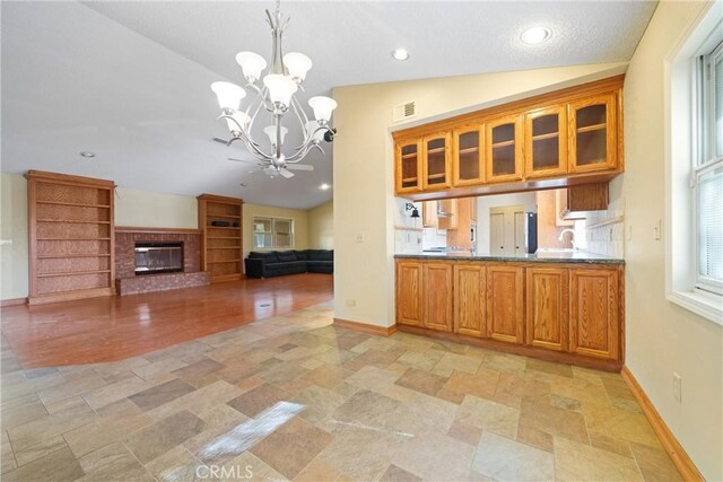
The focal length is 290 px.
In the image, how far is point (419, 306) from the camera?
3277 millimetres

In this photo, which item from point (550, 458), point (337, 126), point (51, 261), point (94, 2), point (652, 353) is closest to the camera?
point (550, 458)

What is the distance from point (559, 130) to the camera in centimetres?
255

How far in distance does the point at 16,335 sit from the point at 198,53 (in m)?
3.92

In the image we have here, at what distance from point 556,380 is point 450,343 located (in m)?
0.99

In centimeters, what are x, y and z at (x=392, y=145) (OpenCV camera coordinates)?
(37, -115, 342)

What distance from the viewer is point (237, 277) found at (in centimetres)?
847

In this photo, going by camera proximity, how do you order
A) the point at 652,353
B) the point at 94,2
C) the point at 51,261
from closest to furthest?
the point at 652,353 → the point at 94,2 → the point at 51,261

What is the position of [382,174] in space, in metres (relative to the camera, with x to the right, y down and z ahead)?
(0.24, -0.78, 3.34)

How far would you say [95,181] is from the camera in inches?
227

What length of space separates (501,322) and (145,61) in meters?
4.77

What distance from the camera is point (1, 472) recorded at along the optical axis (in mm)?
1353

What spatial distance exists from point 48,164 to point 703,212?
8.10 m

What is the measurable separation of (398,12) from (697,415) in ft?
9.03

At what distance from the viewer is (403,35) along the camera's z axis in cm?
224

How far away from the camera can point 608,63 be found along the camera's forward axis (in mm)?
2238

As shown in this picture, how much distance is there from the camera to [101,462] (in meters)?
1.42

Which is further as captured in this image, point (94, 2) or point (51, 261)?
point (51, 261)

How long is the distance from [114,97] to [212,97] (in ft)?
3.99

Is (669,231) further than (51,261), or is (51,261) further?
(51,261)

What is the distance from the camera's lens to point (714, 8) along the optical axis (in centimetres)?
118

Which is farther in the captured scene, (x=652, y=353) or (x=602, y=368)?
(x=602, y=368)

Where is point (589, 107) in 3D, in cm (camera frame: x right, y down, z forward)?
(196, -115, 246)
